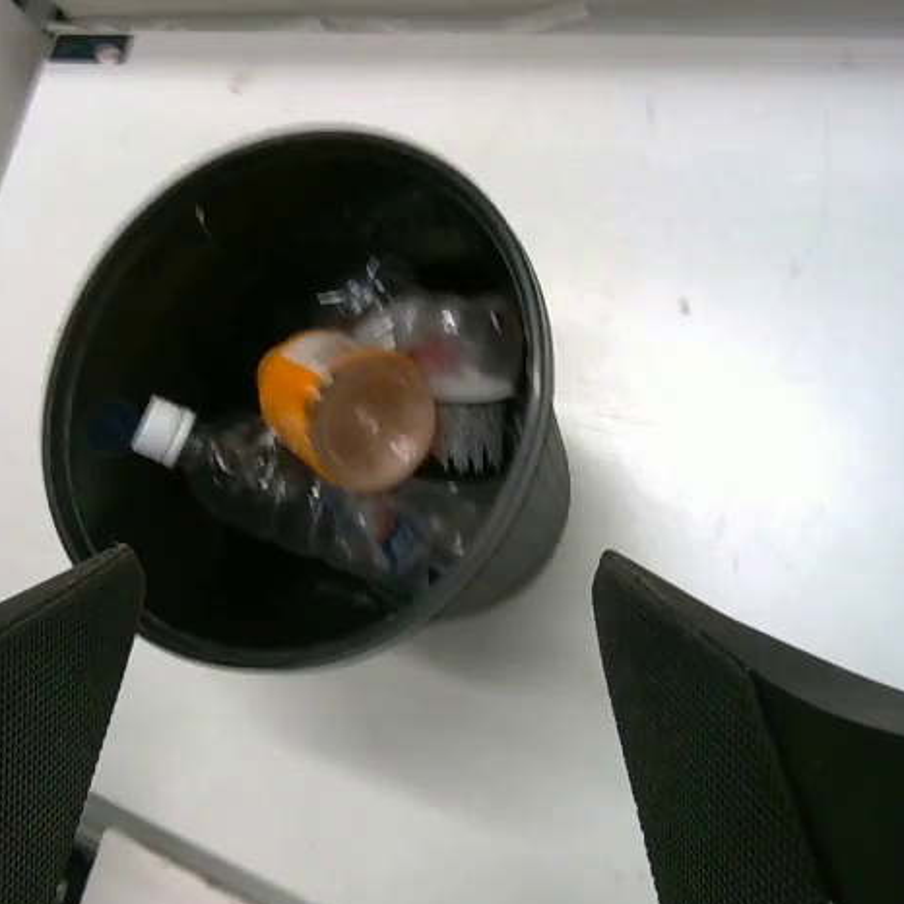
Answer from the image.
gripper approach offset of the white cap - 18 cm
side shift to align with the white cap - Left by 11 cm
